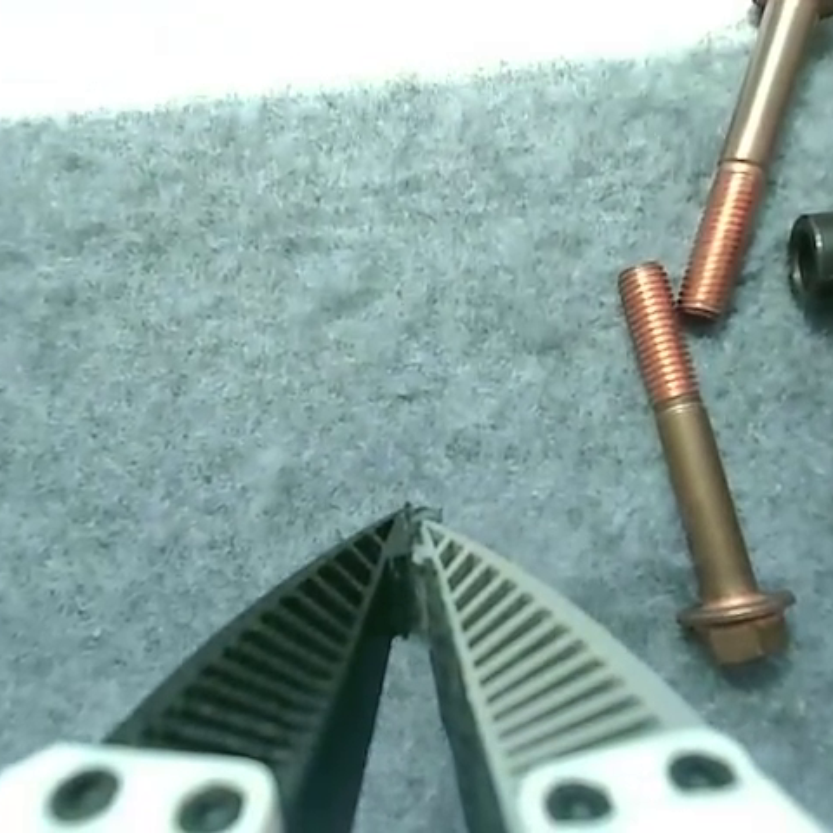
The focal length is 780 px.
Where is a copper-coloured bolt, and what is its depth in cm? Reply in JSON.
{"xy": [721, 242], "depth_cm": 14.9}
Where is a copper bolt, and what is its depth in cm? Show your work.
Pixel: (736, 616)
Edge pixels: (633, 347), (754, 657)
Size in pixels = sqrt((754 - 633)^2 + (657 - 347)^2) = 333 px
Physical size ≈ 6.0 cm
Distance = focal length * physical size / size in pixels = 780 * 6.0 / 333 = 14.1 cm
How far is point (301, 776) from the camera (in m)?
0.078
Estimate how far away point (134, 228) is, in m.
0.173
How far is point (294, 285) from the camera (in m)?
0.166
